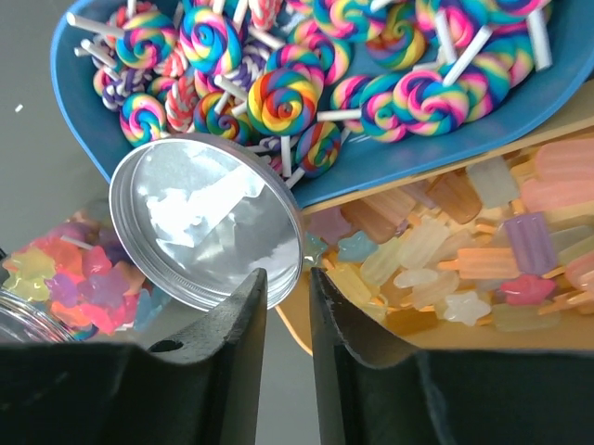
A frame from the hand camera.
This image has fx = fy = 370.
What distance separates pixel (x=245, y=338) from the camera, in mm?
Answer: 90
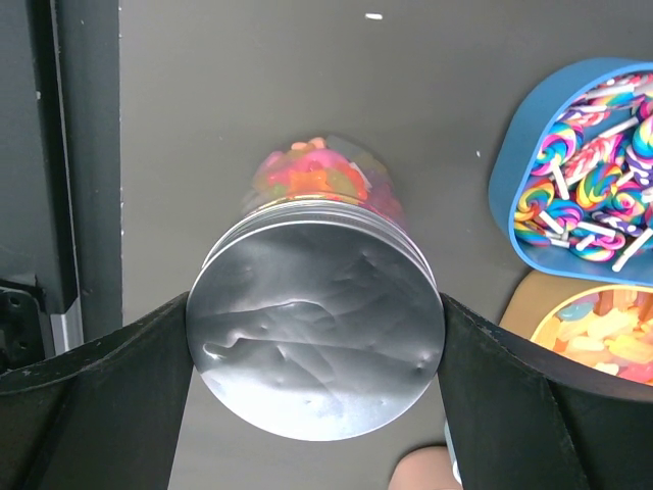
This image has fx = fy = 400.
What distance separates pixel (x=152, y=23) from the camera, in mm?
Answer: 191
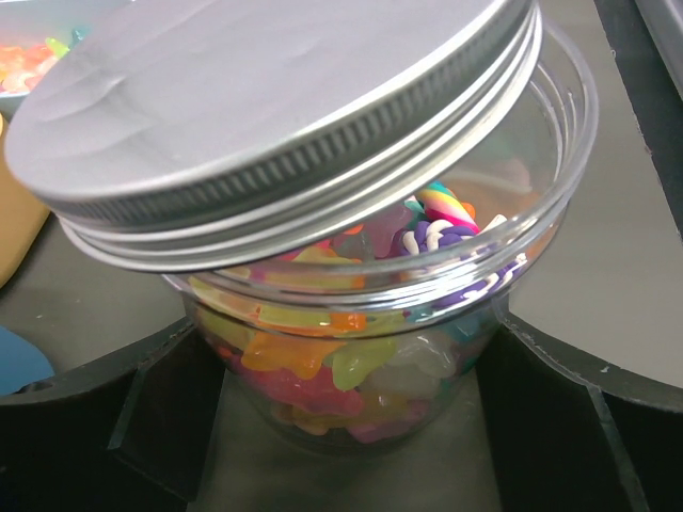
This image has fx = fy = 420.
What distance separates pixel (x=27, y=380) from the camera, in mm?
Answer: 128
